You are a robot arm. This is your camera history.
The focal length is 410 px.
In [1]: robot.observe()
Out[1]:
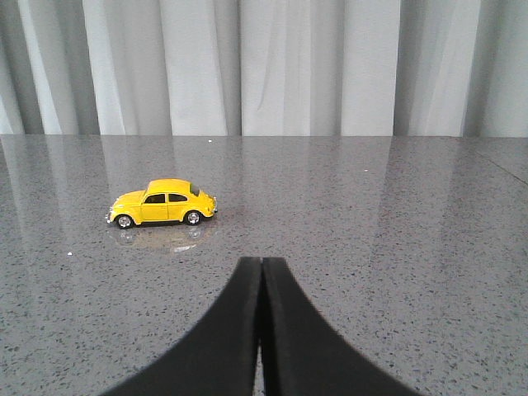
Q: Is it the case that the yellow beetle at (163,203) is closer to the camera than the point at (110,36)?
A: yep
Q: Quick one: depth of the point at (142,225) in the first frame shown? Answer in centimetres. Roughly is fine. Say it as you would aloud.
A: forty-two centimetres
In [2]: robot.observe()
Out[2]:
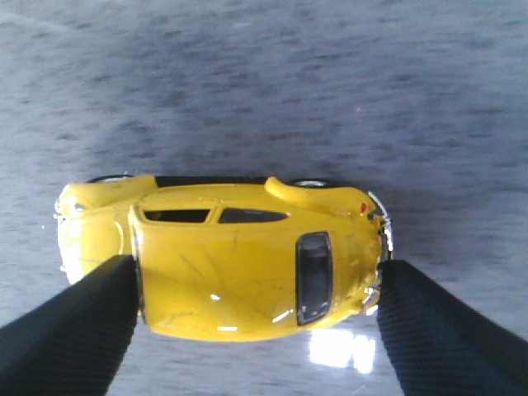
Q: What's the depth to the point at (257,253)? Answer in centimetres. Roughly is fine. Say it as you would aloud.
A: ten centimetres
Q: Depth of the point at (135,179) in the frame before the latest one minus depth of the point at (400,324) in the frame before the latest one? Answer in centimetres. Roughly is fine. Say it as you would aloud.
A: twenty-six centimetres
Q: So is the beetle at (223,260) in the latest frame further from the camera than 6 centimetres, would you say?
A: yep
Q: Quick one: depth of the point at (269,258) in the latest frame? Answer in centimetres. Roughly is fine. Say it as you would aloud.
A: ten centimetres
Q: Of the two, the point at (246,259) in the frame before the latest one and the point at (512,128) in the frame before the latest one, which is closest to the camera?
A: the point at (246,259) in the frame before the latest one
